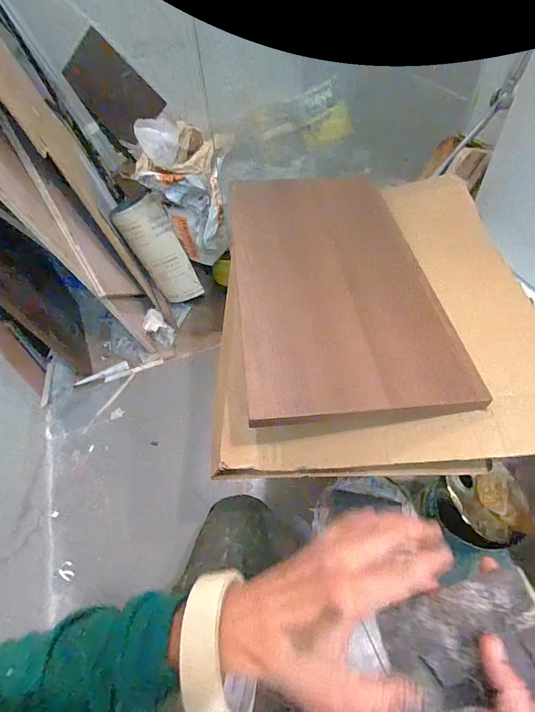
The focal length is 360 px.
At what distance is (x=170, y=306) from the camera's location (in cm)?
127.4

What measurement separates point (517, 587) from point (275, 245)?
0.476 meters

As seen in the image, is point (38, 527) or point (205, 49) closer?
point (38, 527)

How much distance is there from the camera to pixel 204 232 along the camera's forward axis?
100.6cm

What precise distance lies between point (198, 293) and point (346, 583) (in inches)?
43.57

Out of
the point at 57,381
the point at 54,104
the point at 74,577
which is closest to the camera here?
the point at 74,577

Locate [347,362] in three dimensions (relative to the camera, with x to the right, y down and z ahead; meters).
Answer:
(0.093, 0.007, 0.426)

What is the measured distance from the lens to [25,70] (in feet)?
3.680

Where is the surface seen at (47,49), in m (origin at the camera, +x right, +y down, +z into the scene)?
(-0.704, -0.982, 1.168)

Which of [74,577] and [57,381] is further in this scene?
[57,381]

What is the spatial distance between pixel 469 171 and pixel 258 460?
0.729 m

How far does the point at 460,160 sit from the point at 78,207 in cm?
94.1

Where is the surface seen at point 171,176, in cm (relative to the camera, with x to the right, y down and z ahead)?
(-23.5, -43.9, 88.9)

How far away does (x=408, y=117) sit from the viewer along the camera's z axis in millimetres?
955

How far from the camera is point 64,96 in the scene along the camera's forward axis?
122.3 cm

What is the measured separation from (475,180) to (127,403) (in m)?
1.026

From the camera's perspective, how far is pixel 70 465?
0.960 m

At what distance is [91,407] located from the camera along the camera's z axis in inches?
43.68

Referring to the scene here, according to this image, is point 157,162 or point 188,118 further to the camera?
point 188,118

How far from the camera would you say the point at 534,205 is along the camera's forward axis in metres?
0.641

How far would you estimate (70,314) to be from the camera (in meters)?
1.167

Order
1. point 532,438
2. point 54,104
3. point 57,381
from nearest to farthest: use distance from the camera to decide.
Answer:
point 532,438, point 57,381, point 54,104

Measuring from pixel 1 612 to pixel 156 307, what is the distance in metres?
0.858
